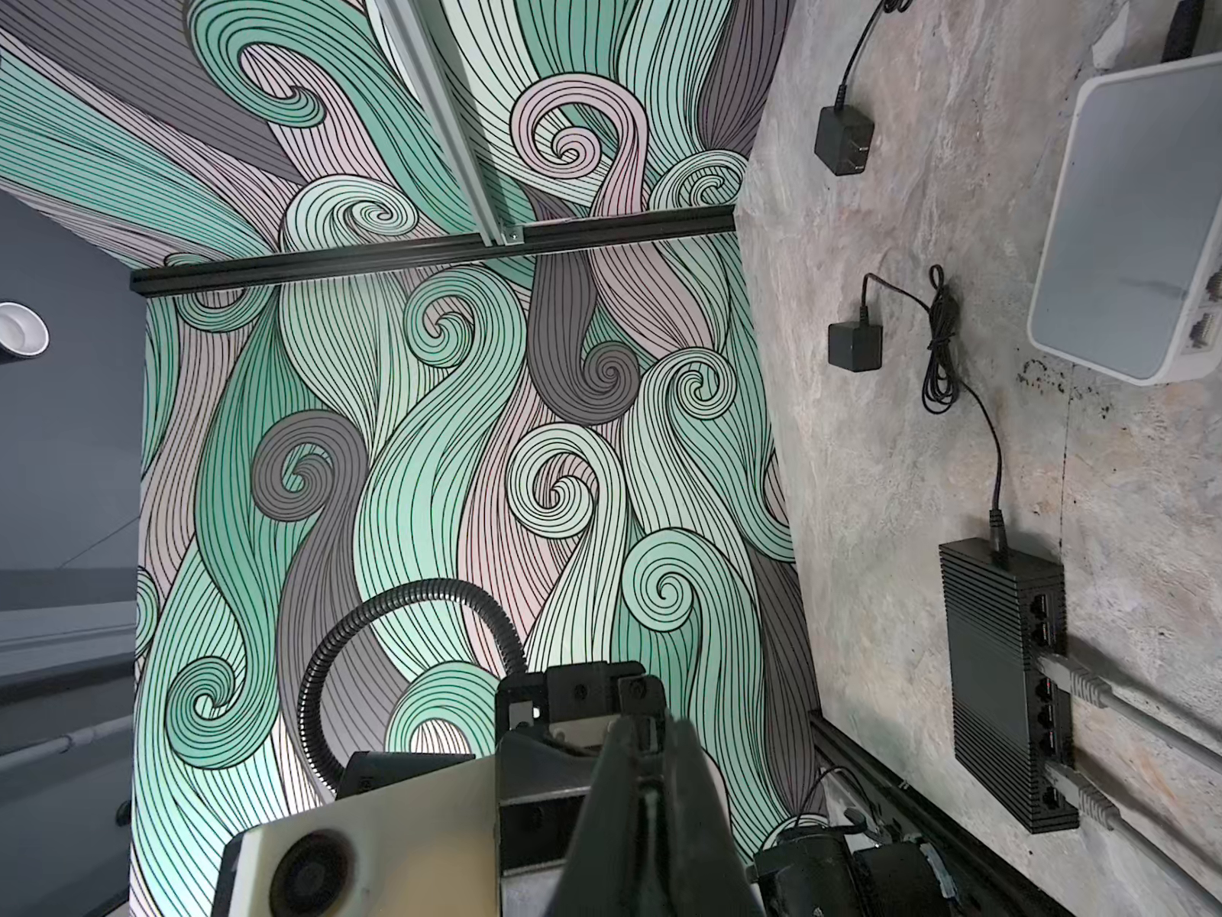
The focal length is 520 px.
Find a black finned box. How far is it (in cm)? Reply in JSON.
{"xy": [1003, 597], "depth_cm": 28.7}
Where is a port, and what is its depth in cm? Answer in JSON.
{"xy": [1217, 284], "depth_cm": 19.0}
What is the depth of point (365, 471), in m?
0.793
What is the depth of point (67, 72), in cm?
52.2
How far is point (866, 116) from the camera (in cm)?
41.0
